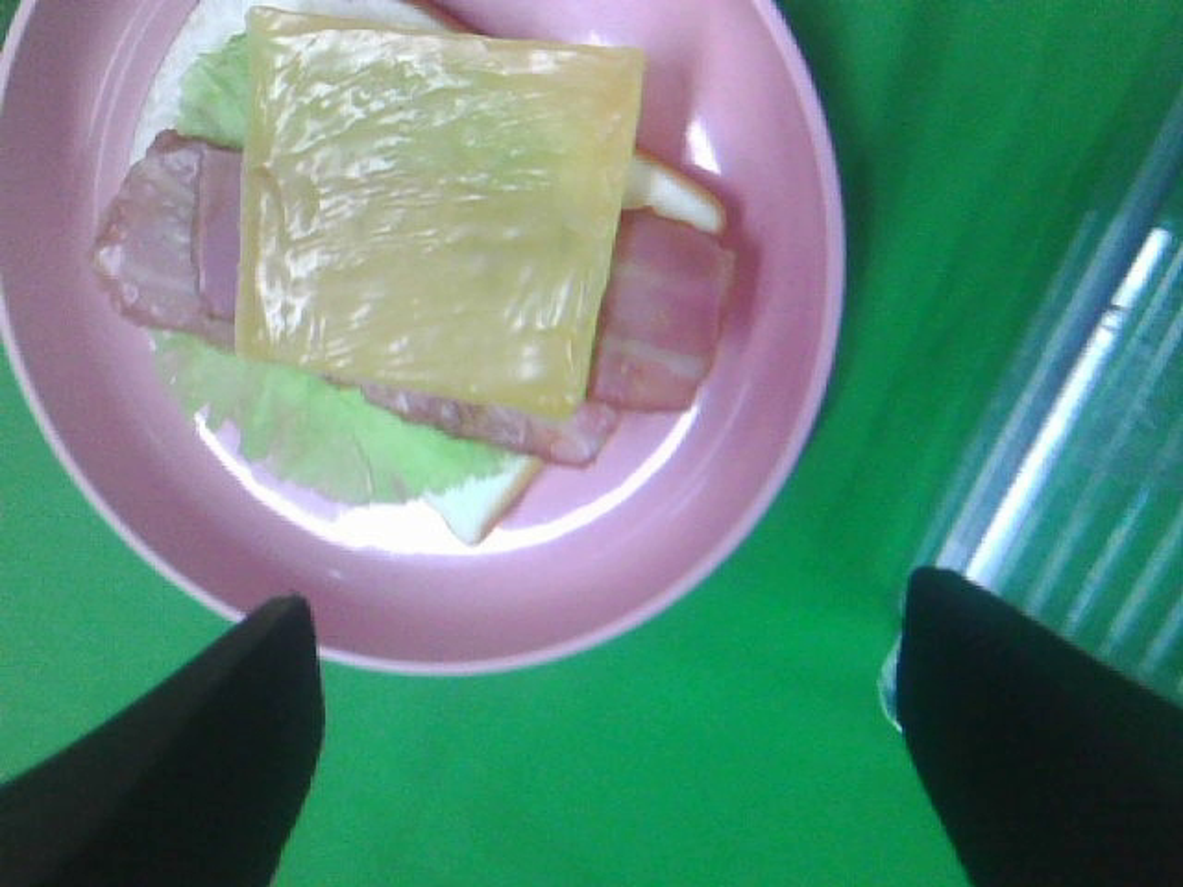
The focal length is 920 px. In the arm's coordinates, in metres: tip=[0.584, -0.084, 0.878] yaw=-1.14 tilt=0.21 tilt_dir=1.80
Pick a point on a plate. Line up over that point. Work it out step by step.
Plate: pixel (610, 540)
Going straight down, the gripper lands at: (667, 422)
Offset right in the image ~ -0.016 m
Offset up in the image ~ -0.041 m
Image right, in the arm's axes = (cos(yaw), sin(yaw)) = (cos(-1.14), sin(-1.14)) = (0.418, -0.909)
Image up, in the arm's axes = (-sin(yaw), cos(yaw)) = (0.909, 0.418)
Move = offset right * image right + offset up * image up = -0.016 * (0.418, -0.909) + (-0.041) * (0.909, 0.418) = (-0.044, -0.003) m
Goal = tip + move = (0.584, -0.084) + (-0.044, -0.003) = (0.540, -0.087) m
Distance to move = sqrt((-0.044)**2 + (-0.003)**2) = 0.044 m
Lined up before moving (within 0.02 m)? 0.044 >= 0.02, so no
